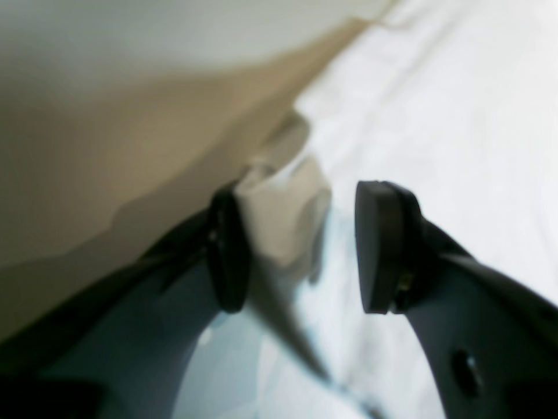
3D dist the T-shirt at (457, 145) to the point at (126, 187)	182 millimeters
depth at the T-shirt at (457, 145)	187 millimeters
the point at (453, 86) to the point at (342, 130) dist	103 millimeters
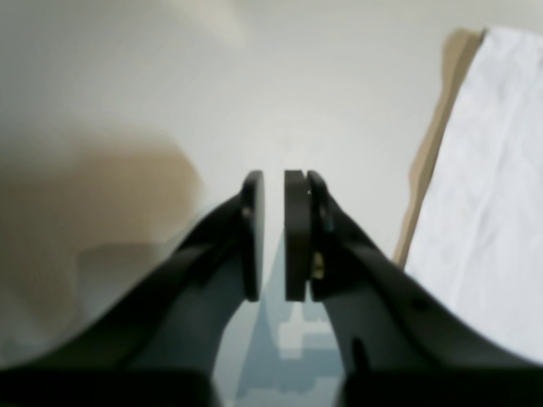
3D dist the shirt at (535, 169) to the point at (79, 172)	260 millimeters
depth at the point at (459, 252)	152 millimeters
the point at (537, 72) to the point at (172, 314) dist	210 millimeters
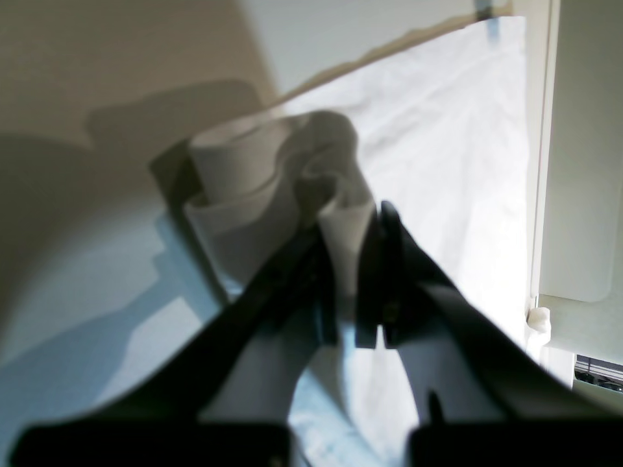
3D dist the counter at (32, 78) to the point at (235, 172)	52 millimeters
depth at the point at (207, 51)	122 millimeters
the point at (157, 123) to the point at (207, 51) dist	31 millimeters
